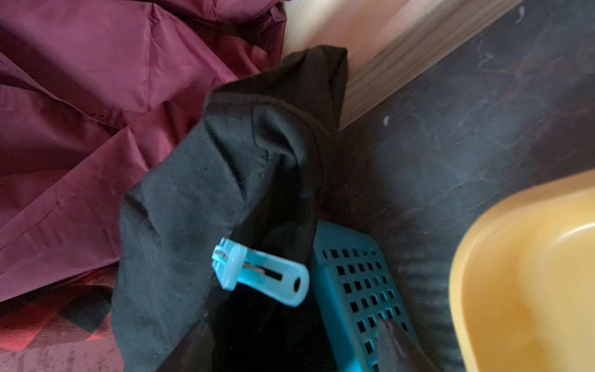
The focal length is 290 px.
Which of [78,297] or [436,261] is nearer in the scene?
[436,261]

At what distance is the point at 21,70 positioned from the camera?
27.2 cm

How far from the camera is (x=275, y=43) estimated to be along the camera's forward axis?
359 mm

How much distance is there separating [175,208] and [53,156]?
225 millimetres

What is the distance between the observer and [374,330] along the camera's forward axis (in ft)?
0.569

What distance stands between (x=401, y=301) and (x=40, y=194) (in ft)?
1.050

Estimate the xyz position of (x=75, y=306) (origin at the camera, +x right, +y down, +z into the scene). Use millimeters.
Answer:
(-205, 103, 262)

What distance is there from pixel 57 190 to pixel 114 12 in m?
0.189

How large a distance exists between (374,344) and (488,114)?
15.0cm

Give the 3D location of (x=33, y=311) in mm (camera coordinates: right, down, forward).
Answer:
(-234, 103, 251)

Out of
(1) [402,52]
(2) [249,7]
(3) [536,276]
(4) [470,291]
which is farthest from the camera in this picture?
(2) [249,7]

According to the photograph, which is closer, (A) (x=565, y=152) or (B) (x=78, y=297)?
(A) (x=565, y=152)

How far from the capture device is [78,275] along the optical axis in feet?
0.931

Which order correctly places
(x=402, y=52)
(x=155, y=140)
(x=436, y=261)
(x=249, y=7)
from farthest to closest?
(x=249, y=7)
(x=155, y=140)
(x=436, y=261)
(x=402, y=52)

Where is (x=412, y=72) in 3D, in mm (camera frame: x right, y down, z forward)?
(87, -80, 217)

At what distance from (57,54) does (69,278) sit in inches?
8.57

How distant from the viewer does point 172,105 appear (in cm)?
29.3

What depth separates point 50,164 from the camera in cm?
28.4

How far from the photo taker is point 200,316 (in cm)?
11.0

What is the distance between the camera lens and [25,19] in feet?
0.908

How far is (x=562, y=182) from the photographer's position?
0.353 ft

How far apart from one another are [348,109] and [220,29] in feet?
0.676

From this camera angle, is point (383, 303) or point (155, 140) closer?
point (383, 303)
